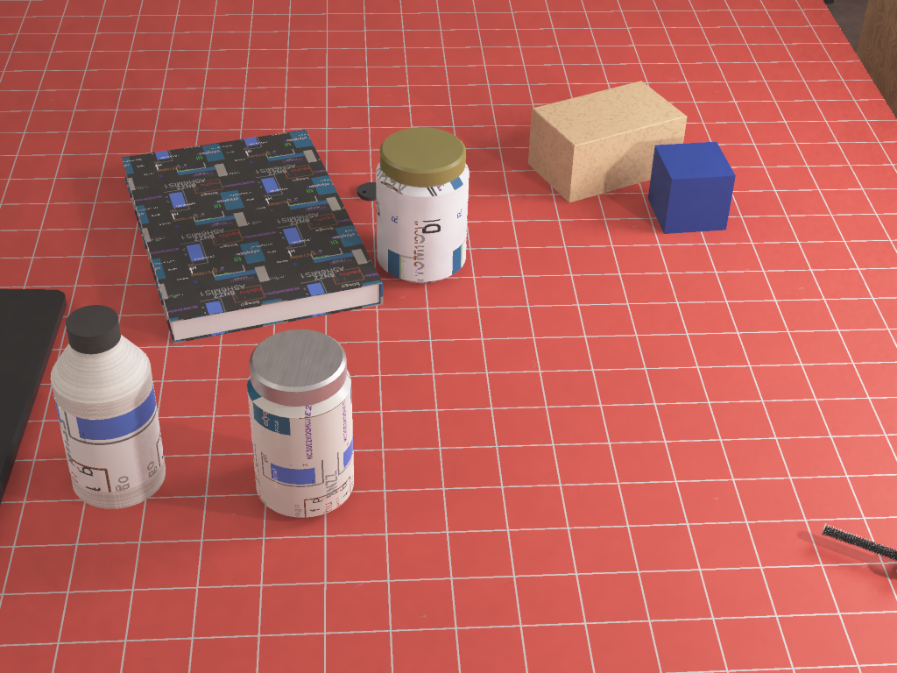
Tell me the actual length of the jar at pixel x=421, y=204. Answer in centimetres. Approximately 12 centimetres.
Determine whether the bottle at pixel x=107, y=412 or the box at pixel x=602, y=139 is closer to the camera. The bottle.
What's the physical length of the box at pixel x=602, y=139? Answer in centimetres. around 13 centimetres
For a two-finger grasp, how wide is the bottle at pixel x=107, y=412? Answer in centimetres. Maybe 6 centimetres.
